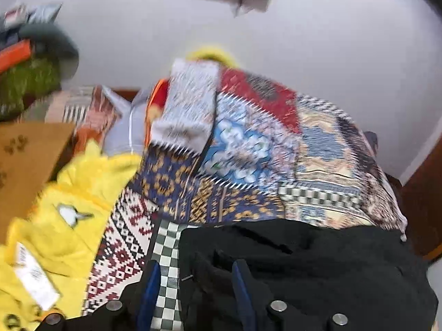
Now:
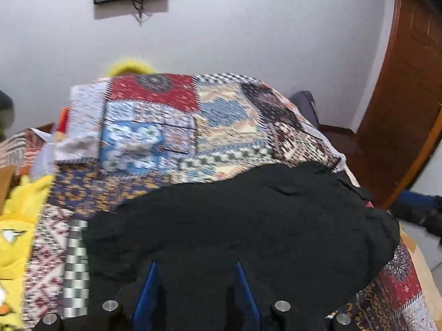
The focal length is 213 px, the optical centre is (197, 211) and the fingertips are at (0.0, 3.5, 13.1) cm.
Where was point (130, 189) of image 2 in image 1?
[237, 206]
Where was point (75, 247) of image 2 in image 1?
[159, 254]
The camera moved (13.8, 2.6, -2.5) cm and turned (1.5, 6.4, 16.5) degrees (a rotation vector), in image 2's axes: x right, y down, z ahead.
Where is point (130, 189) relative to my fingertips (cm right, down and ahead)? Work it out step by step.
Match in image 1: (237, 206)
Lens distortion: small
With the camera's turn undone = (237, 206) rotated by (-1.5, -6.4, -16.5) degrees = (211, 204)
Parallax in x = 211 − 130 = 81 px
Pixels from centre = 211 − 197 = 14 px
Depth = (focal length × move right − pixels from centre × move ahead) / parallax = (213 × 13.8 − 14 × (-2.5)) / 81 = (2939.4 − (-35)) / 81 = 2974.4 / 81 = 36.7 cm
Right of the camera ≈ -11.9 cm
Down from the camera ≈ -3.9 cm
Offset = (right, down, depth) − fingertips = (-11.9, -3.9, 36.7) − (0.0, 3.5, 13.1) = (-11.9, -7.4, 23.6) cm
Between the fingers? no
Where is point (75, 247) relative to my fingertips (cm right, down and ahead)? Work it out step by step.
Match in image 1: (159, 254)
Lens distortion: too large to triangulate
Depth ≈ 30.7 cm
Right of the camera ≈ -20.2 cm
Down from the camera ≈ 6.0 cm
Offset = (right, down, depth) − fingertips = (-20.2, 6.0, 30.7) − (0.0, 3.5, 13.1) = (-20.2, 2.5, 17.6) cm
Between the fingers? no
